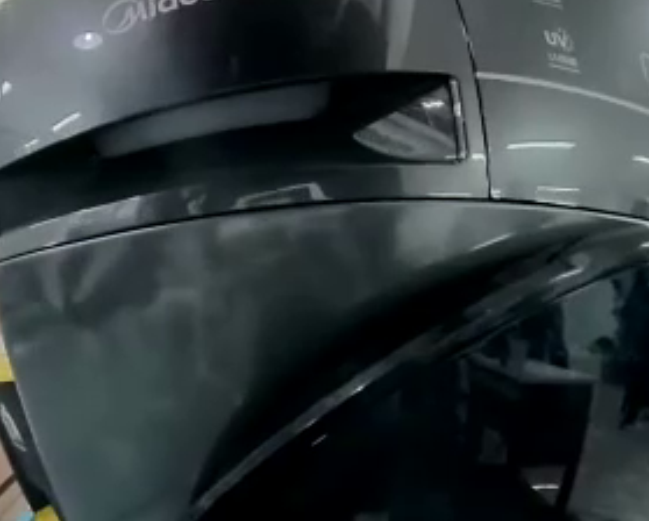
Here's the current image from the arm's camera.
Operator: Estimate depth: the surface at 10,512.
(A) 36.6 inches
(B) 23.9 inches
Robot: B
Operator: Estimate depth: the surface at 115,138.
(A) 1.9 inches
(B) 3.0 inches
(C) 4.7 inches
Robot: C
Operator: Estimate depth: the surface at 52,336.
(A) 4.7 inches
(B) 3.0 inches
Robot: A
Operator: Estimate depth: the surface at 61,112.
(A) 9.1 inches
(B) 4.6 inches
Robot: B
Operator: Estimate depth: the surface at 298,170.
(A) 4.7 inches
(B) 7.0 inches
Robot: A
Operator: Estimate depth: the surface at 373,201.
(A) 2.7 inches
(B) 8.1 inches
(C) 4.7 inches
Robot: C
